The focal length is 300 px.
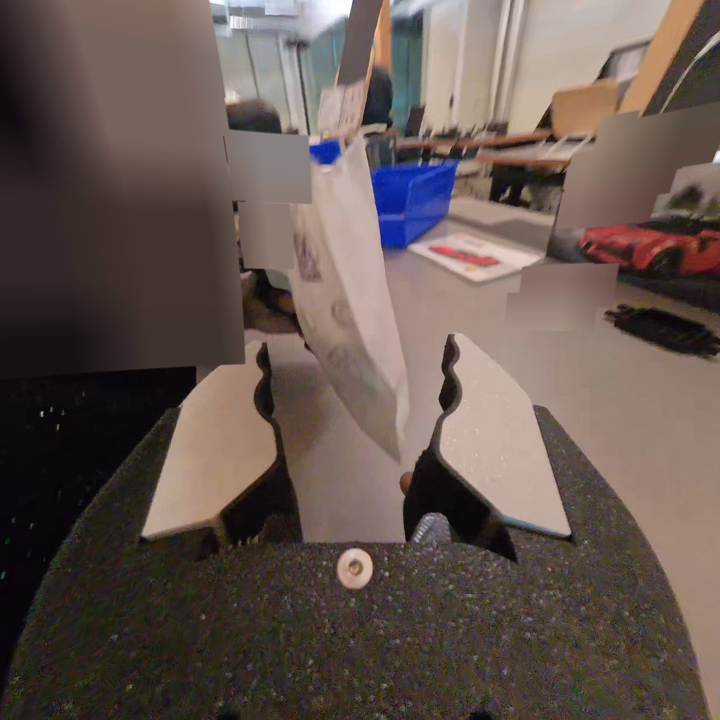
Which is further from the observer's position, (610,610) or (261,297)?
(261,297)

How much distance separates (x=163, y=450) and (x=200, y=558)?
0.030m

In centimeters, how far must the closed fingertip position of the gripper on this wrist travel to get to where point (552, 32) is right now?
634.5

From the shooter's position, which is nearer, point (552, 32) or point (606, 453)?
point (606, 453)

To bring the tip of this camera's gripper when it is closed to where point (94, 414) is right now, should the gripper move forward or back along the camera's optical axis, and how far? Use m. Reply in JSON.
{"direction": "forward", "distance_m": 0.079}

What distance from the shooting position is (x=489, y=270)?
45.6cm

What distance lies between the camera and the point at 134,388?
257 millimetres

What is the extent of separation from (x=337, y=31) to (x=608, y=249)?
7004mm

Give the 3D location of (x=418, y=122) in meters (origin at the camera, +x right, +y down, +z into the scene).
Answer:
(0.850, -3.458, 4.404)

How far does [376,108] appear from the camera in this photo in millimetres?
1474

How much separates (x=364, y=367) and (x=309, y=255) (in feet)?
0.155

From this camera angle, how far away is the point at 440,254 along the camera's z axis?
0.526m

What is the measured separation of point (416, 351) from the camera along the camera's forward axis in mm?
319

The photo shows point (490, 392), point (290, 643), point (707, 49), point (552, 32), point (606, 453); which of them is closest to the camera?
point (290, 643)

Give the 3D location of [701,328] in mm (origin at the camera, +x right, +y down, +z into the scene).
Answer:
(341, -31, 302)

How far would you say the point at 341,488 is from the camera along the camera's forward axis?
0.205m

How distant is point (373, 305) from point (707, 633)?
8.26 inches

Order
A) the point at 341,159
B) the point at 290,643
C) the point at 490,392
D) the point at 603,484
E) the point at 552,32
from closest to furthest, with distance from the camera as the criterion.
the point at 290,643 → the point at 603,484 → the point at 490,392 → the point at 341,159 → the point at 552,32

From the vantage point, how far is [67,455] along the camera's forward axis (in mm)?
198

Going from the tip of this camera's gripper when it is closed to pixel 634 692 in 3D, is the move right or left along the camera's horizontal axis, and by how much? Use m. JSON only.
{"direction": "right", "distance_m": 0.036}

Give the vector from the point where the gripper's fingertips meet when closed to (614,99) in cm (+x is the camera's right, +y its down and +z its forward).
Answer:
(121.7, -123.7, 130.0)

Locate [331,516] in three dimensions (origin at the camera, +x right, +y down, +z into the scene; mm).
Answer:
(-18, 98, 190)

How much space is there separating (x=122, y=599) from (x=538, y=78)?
6430 millimetres

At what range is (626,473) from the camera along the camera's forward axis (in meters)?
0.198

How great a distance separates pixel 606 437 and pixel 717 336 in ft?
0.692

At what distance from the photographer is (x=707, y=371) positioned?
266mm

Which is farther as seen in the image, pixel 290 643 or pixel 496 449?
pixel 496 449
